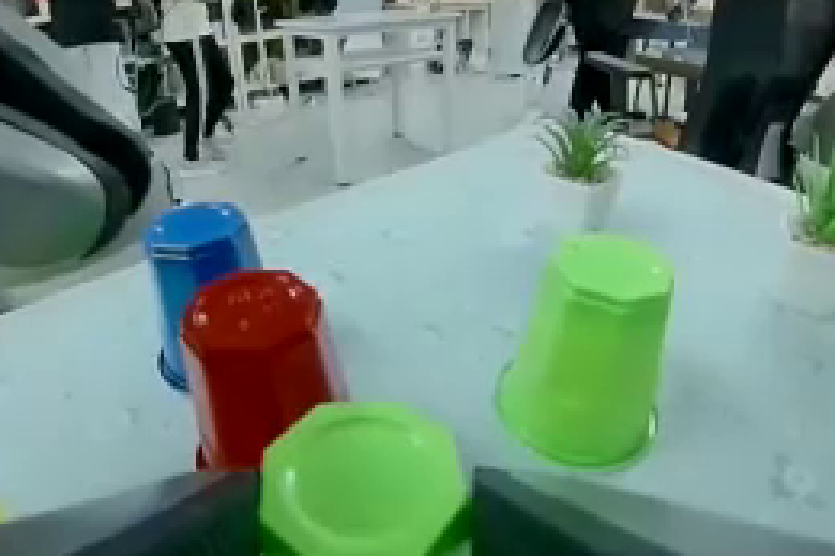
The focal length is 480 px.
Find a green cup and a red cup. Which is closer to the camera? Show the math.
Green cup: pixel (370, 551), depth ≈ 8.7 cm
Red cup: pixel (261, 364), depth ≈ 14.2 cm
Comparison: 8.7 < 14.2
Answer: green cup
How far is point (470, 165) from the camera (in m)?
0.47
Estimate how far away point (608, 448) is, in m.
0.17
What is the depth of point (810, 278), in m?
0.22
